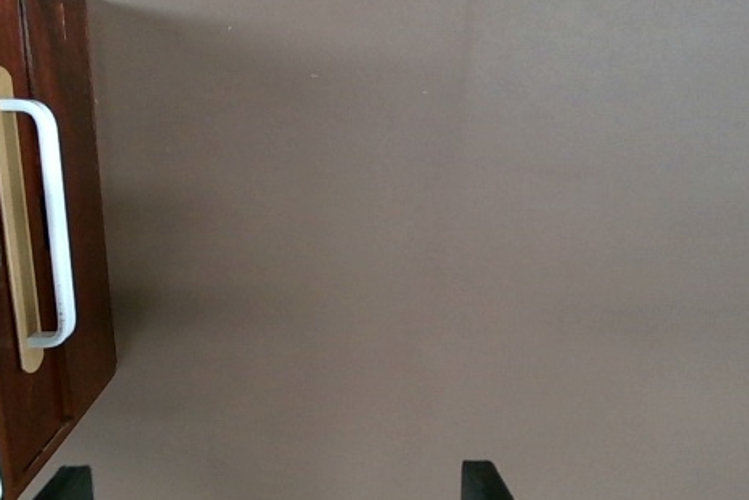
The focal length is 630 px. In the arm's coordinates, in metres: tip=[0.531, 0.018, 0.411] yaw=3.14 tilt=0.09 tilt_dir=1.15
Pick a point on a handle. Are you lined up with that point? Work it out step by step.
Handle: pixel (60, 219)
Going straight down, the gripper lands at: (319, 190)
Gap right in the image: about -0.170 m
Gap up in the image: about 0.006 m, ignoring height (the point only appears below the landing spot because of the viewpoint)
Image right, in the arm's axes = (cos(yaw), sin(yaw)) = (cos(3.14), sin(3.14)) = (-1.000, 0.002)
Image up, in the arm's axes = (-sin(yaw), cos(yaw)) = (-0.002, -1.000)
Move = gap right * image right + gap up * image up = -0.170 * (-1.000, 0.002) + 0.006 * (-0.002, -1.000) = (0.170, -0.006) m
New position = tip + move = (0.531, 0.018) + (0.170, -0.006) = (0.701, 0.012) m
Distance to move = sqrt(0.170^2 + (-0.006)^2) = 0.170 m
Lined up (within 0.02 m)? 0.170 >= 0.02, so no
